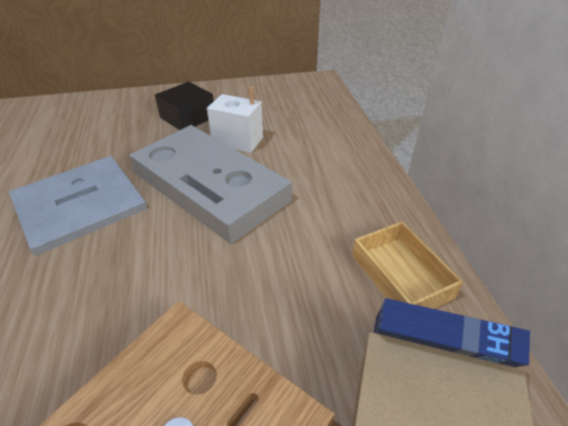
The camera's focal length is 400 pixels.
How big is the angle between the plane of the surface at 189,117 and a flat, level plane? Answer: 90°.
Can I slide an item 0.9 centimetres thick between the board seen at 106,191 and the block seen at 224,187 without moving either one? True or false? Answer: True.
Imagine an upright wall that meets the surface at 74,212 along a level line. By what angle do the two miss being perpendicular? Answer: 0°.
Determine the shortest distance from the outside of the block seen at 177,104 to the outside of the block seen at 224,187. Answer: 3.9 centimetres.
